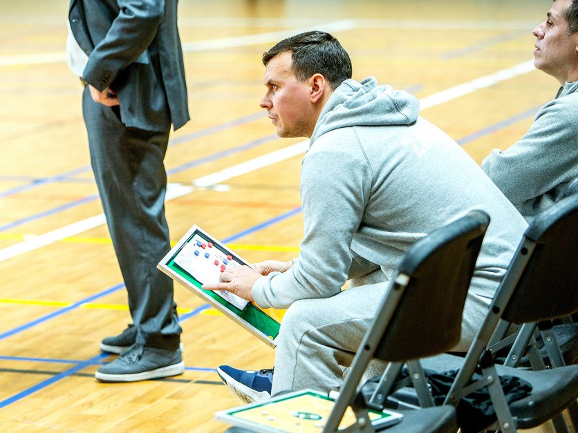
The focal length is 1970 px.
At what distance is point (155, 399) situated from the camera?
7.13 metres

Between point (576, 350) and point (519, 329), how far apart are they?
28cm

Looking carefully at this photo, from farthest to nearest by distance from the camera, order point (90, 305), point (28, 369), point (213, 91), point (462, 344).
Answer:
1. point (213, 91)
2. point (90, 305)
3. point (28, 369)
4. point (462, 344)

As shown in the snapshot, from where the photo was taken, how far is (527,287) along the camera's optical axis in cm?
447

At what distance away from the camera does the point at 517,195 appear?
611 centimetres

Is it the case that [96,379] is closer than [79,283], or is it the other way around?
[96,379]

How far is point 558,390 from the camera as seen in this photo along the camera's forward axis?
4649 millimetres

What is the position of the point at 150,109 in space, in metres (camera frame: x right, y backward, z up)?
(-0.51, -7.29, 0.40)

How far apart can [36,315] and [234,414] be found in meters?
4.96

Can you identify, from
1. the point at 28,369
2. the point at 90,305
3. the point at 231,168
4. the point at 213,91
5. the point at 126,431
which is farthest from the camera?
the point at 213,91

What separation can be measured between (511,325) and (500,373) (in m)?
0.72

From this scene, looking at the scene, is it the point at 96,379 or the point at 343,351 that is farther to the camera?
the point at 96,379

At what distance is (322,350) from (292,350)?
0.08m

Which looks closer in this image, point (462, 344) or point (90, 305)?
point (462, 344)

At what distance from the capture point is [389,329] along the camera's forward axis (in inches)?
154

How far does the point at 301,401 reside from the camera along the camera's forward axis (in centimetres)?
438

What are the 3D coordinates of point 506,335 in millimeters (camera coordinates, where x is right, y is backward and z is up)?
(625, -5653, -342)

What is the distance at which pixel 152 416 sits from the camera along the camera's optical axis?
268 inches

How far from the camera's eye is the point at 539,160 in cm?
600

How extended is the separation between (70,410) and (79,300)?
2.46 m

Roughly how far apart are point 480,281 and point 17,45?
2619 cm

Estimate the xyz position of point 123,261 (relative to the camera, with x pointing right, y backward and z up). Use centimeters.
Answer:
(-63, -748, -17)

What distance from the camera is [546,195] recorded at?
20.2 feet
